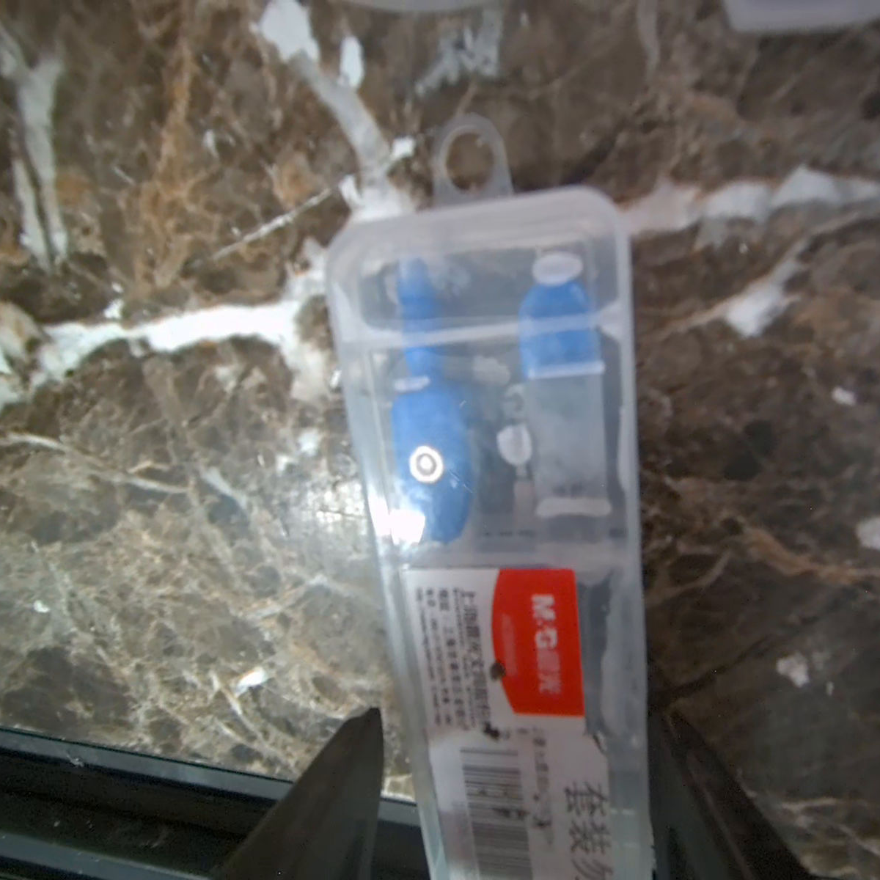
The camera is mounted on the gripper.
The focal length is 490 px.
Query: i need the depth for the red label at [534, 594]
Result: Depth: 0.082 m.
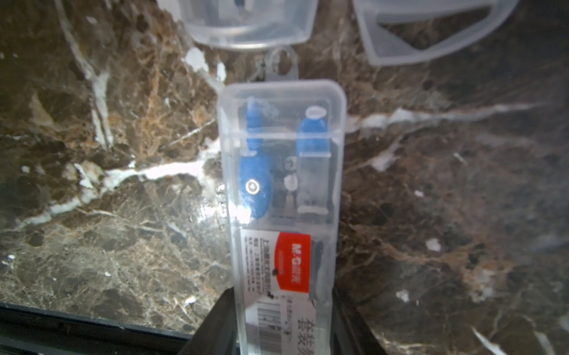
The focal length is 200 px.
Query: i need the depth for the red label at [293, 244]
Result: Depth: 0.071 m.
